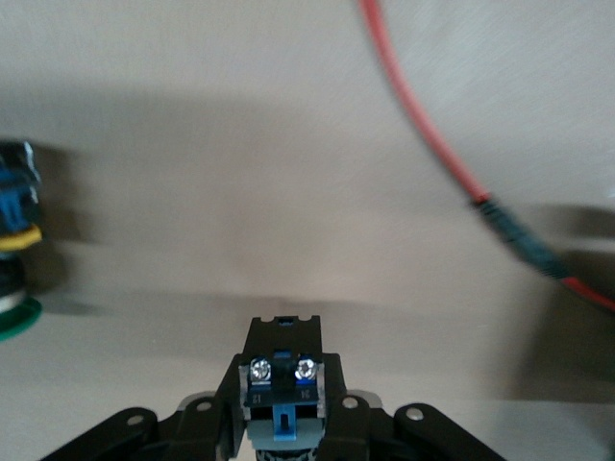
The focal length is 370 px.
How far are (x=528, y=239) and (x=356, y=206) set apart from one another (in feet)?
0.264

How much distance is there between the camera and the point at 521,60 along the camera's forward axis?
14.7cm

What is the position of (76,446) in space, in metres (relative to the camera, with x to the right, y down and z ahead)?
(-0.062, 0.056, 0.097)

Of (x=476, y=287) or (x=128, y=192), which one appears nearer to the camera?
(x=128, y=192)

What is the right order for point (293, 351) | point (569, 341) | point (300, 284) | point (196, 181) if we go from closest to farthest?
point (293, 351), point (196, 181), point (300, 284), point (569, 341)

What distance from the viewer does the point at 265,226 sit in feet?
0.544

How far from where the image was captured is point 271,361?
0.129m

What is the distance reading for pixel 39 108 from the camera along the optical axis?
14.2cm

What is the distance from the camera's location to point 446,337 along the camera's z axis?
195 mm

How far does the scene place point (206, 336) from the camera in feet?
0.607

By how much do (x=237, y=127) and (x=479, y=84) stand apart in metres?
0.099

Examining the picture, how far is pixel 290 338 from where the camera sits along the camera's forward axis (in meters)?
0.142

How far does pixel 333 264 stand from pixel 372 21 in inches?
3.99

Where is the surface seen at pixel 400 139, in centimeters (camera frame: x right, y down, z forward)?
(3.7, -4.0, 15.5)

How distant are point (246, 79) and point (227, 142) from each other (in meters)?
0.026

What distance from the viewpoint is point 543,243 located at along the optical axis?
0.177 metres

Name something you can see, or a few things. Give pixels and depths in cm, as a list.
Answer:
- button (280, 389): 12.7 cm

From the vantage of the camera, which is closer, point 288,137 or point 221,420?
point 221,420
